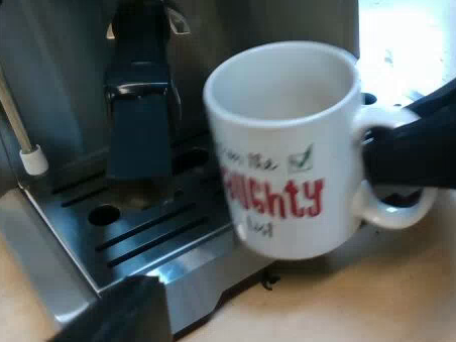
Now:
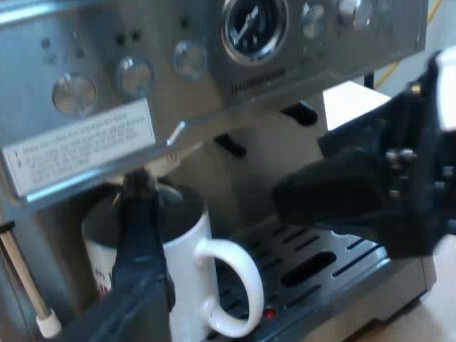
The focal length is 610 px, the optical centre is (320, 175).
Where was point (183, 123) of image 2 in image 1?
out of view
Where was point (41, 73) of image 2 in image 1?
out of view
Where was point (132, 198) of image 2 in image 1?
[132, 4]
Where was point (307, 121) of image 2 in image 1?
out of view
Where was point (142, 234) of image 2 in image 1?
[143, 40]
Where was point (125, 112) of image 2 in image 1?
out of view
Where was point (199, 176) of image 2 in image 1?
[210, 16]
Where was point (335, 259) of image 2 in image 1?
hidden
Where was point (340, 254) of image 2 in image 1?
hidden
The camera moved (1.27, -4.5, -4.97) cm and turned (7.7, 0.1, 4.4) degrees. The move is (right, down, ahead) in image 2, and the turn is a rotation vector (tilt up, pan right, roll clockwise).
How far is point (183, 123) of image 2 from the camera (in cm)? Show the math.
Same point in image 1: out of view, so can't triangulate
Depth by eye ~ 32.2 cm
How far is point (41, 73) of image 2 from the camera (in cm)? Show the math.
Same point in image 1: out of view, so can't triangulate
Depth by eye ~ 26.1 cm
